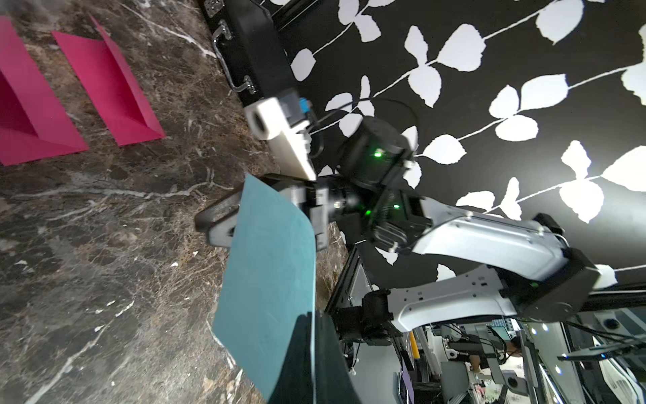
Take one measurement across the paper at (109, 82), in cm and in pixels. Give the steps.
Actual size ≈ 5.1 cm
Edge pixels: (89, 95), (130, 71)
Apparent size = √((130 − 89)² + (95 − 71)²) = 48 px
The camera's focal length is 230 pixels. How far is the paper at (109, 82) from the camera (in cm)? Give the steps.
Depth = focal length × actual size / apparent size = 230 × 5.1 / 48 = 24.4 cm
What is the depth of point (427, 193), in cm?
68.6
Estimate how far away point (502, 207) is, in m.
0.63
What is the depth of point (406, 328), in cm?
40.6
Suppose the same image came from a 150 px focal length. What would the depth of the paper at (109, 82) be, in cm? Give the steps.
Depth = focal length × actual size / apparent size = 150 × 5.1 / 48 = 15.9 cm
